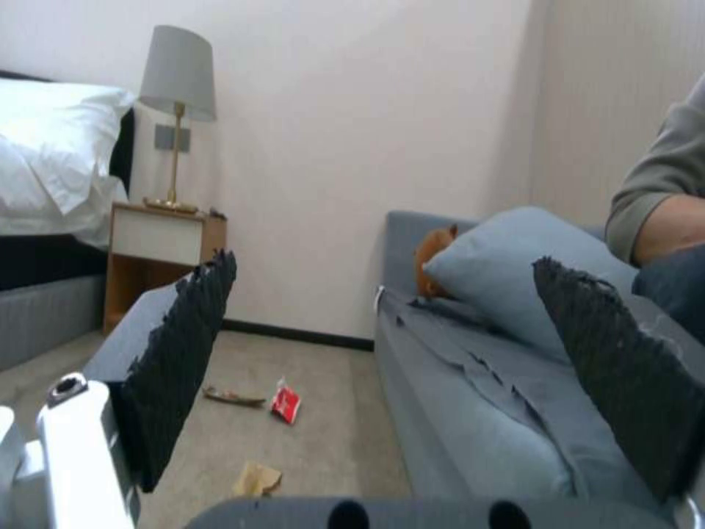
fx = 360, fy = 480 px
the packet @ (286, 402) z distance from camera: 1.2 metres
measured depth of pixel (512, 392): 0.5 metres
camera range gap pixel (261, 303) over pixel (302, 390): 0.5 metres
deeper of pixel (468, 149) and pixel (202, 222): pixel (468, 149)
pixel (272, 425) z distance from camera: 1.1 metres
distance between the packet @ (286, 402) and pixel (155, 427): 1.1 metres
